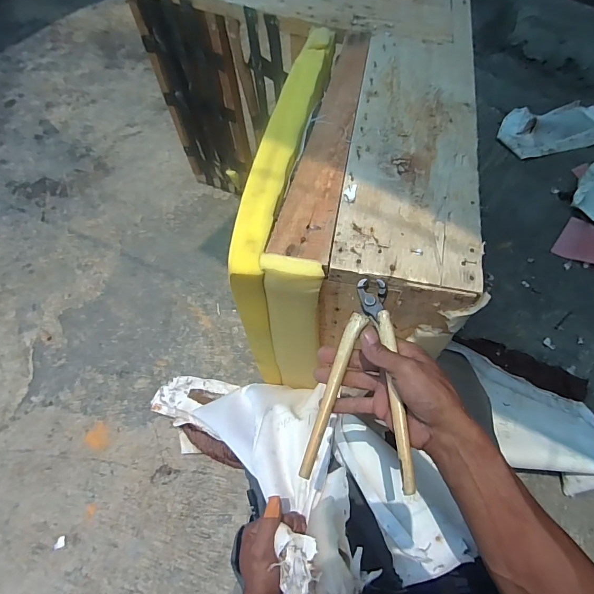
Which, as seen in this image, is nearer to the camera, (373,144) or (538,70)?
(373,144)

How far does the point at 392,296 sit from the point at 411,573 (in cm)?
33.3

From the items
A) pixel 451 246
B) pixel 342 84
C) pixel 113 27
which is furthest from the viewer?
pixel 113 27

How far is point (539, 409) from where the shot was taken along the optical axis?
771 mm

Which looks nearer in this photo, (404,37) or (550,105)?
(404,37)

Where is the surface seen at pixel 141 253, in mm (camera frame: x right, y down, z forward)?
(-404, -109, 1071)

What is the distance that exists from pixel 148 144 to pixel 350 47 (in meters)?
0.819

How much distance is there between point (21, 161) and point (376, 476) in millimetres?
1330

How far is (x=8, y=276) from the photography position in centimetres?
104.0

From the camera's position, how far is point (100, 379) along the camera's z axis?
2.960ft

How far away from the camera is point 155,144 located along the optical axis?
126.4 cm

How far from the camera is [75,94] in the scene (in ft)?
4.492

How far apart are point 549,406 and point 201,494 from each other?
0.751m

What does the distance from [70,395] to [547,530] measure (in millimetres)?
915

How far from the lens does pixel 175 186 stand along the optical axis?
1185 mm

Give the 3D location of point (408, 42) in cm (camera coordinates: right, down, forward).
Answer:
(18.7, -41.9, 65.1)

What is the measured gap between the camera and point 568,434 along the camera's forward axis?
724mm

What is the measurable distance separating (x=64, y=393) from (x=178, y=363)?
0.244 metres

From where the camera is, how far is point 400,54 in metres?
0.633

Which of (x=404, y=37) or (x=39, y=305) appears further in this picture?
(x=39, y=305)

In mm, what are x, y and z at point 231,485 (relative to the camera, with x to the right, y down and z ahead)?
(-130, 382, 773)

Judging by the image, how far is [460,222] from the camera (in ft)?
1.520

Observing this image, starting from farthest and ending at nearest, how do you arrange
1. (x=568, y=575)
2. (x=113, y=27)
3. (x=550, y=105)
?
(x=113, y=27) > (x=550, y=105) > (x=568, y=575)
